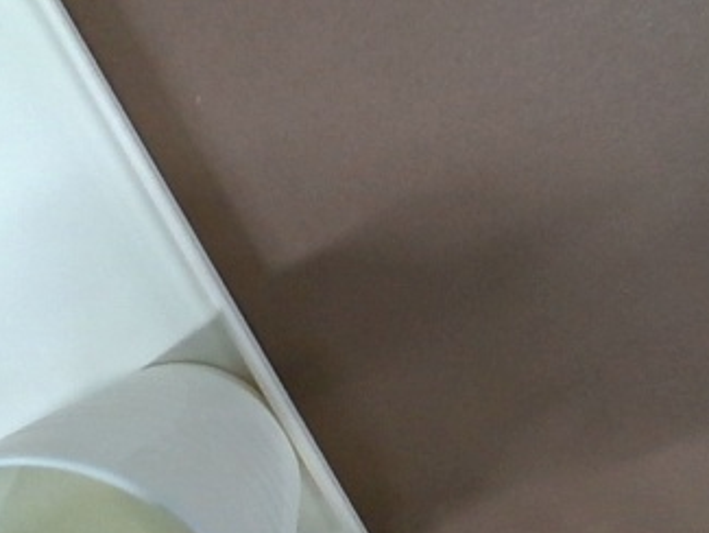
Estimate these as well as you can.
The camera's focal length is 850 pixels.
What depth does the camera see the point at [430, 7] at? 19.2 cm
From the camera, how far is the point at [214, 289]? 20.0 cm
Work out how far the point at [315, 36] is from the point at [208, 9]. 2.6 cm
